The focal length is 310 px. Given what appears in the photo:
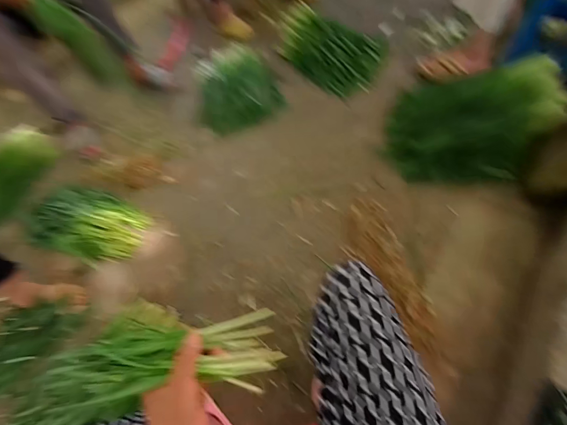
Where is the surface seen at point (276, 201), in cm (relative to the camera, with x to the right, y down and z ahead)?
(-2.2, -3.5, 104.4)

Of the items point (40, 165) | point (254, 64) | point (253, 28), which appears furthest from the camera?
point (253, 28)

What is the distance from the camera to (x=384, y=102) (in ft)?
3.726

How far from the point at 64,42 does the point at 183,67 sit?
1.635 feet

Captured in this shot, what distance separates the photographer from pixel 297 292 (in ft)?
2.908

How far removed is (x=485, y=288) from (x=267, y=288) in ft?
1.943

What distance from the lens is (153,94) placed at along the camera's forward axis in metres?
1.435

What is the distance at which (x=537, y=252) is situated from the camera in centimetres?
84.4

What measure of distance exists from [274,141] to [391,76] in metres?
0.717

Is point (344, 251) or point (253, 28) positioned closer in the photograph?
point (344, 251)

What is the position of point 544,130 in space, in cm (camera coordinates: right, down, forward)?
(72.6, -22.8, 85.6)

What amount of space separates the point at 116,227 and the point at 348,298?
85.8 cm

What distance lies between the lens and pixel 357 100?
1.184 m

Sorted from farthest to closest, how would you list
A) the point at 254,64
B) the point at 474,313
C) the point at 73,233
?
the point at 254,64 > the point at 73,233 > the point at 474,313

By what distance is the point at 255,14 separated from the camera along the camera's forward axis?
1.701m

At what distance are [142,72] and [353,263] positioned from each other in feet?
4.616

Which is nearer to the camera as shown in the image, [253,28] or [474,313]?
[474,313]

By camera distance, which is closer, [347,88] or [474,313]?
[474,313]

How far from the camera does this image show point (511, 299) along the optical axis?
771mm

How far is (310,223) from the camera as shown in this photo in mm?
993

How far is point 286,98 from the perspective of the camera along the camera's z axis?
128.4 centimetres

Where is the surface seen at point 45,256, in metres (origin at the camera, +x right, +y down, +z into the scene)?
(-0.810, 0.151, 1.078)

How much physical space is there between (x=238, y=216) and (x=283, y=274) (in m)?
0.252
